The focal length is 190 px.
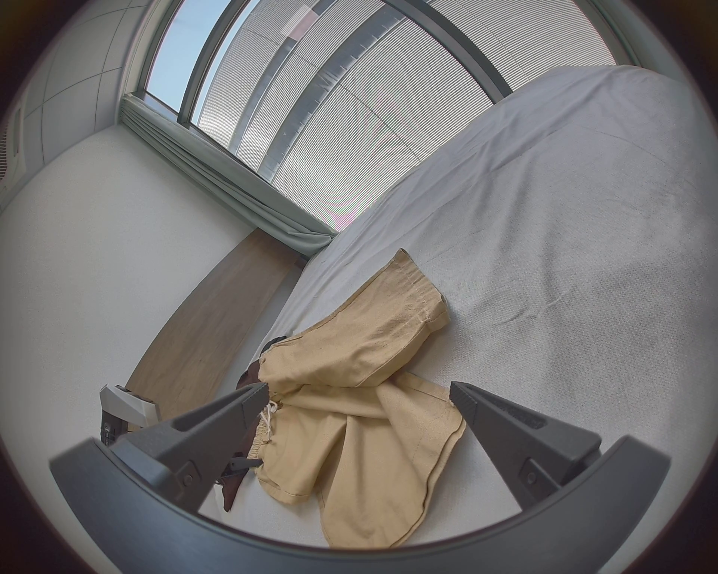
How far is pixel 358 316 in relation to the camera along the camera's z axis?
35.1cm

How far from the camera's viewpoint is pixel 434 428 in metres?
0.116

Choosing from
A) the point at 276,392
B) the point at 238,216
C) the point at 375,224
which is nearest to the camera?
the point at 276,392

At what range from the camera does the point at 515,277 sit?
158mm

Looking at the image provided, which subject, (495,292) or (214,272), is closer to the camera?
(495,292)

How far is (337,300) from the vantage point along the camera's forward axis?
0.500 meters

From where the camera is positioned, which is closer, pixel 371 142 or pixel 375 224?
pixel 375 224

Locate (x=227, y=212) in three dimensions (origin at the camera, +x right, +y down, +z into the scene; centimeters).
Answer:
(-99.1, -57.0, 124.4)

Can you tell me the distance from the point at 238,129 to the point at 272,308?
1224 millimetres

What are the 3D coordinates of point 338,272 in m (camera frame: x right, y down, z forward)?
(-0.069, -0.051, 0.656)

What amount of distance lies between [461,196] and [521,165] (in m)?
0.129

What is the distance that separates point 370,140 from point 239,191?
2.955 feet

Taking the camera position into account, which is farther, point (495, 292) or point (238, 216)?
point (238, 216)

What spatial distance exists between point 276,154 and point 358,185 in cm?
57.6

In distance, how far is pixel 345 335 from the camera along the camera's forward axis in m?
0.326

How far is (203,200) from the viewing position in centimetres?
113.6

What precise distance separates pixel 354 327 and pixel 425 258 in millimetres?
166

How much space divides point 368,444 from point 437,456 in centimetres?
10.1

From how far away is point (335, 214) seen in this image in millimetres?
1247

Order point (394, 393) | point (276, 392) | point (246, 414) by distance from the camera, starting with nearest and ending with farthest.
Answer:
point (246, 414) → point (394, 393) → point (276, 392)

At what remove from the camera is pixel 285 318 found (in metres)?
0.850

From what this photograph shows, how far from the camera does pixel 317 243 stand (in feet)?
4.202

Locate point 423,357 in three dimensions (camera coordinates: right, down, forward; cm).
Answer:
(7.0, 7.4, 19.5)
